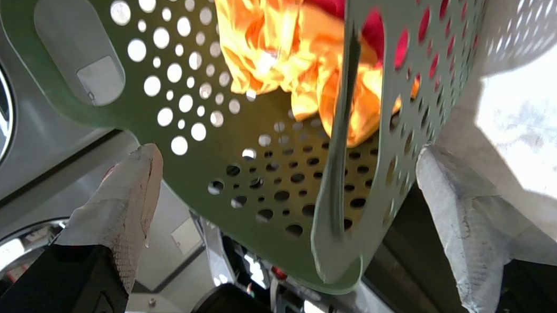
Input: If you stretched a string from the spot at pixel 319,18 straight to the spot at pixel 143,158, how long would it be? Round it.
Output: Around 24 cm, point to point.
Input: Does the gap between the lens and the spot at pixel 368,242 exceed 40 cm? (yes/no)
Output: no
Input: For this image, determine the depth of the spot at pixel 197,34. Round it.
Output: The spot at pixel 197,34 sits about 38 cm away.
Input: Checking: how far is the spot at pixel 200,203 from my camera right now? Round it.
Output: Its depth is about 39 cm.
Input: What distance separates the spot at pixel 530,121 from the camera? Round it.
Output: It's 41 cm away.
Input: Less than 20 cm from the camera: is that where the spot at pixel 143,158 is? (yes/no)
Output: yes
